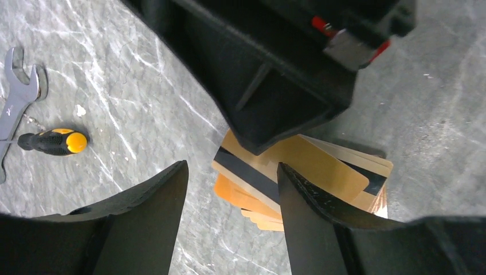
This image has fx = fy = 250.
how far forward must the claw go to be level with the wrench located at column 26, row 93
Give it in cm. Return JSON. Answer: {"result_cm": 9.8}
Tell me the sideways distance I'd have to cover to line up with the wrench located at column 26, row 93. Give it in cm. Return JSON. Positive means left. Answer: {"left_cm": 20.0}
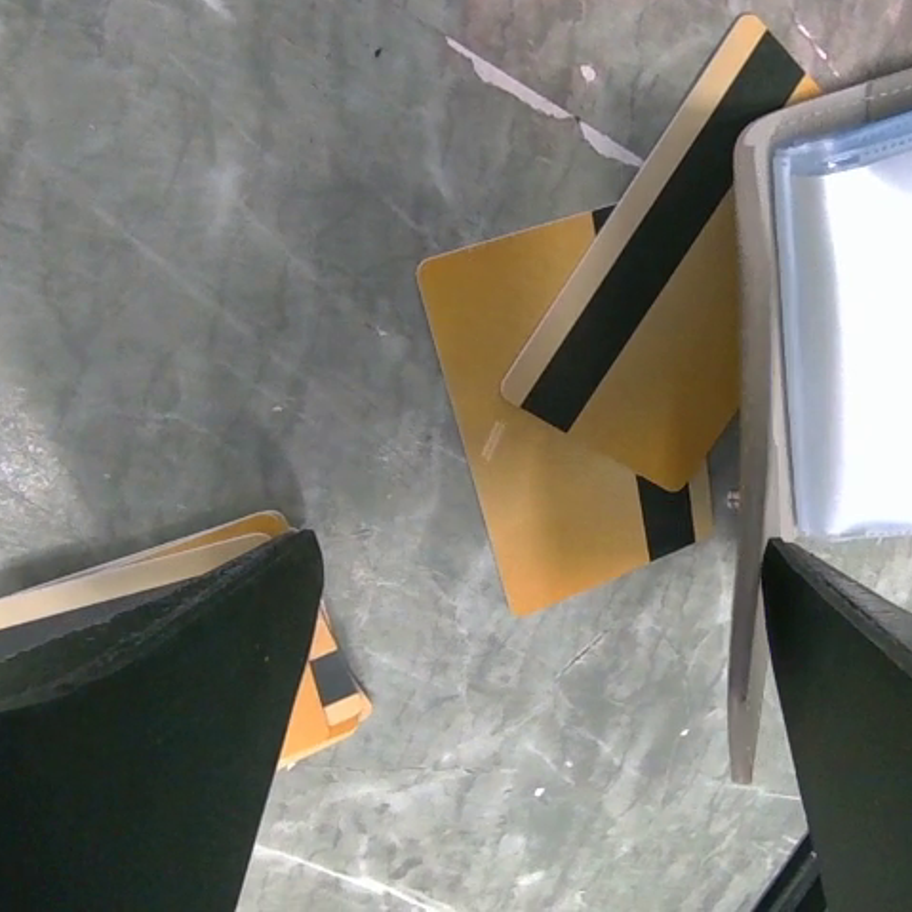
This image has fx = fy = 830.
how far forward must the claw go to be level with the gold card located at column 583, row 520
Give it in cm. Return JSON. Answer: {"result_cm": 2.6}
Tell me the sideways distance I'd have to cover to line up with the gold-orange credit card located at column 623, row 377. Give it in cm. Return JSON. Count left as positive. Answer: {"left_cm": -1.6}
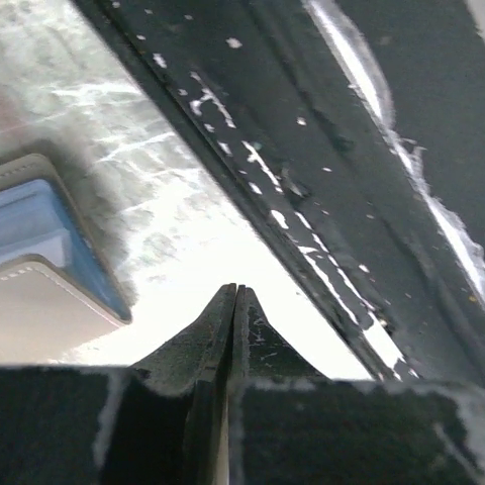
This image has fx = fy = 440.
Tell me the sideways distance I'd have to cover to line up with the card holder located at column 15, row 315. Give it in cm. Return JSON. Count left as positive. Answer: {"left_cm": 8.1}
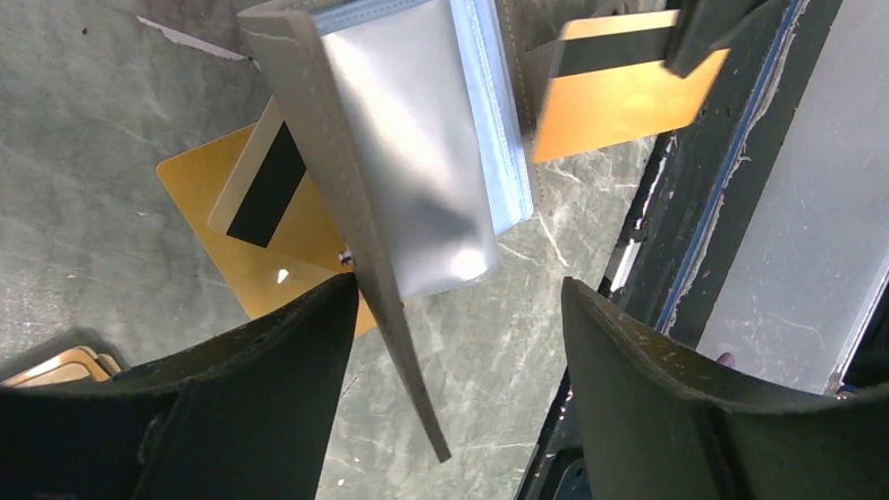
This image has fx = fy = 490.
Tell me the sideways distance I'd have to cover to line up with the gold card located at column 618, row 100. Give it in cm. Return JSON. Use signs: + is left. Answer: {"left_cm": -5.6}
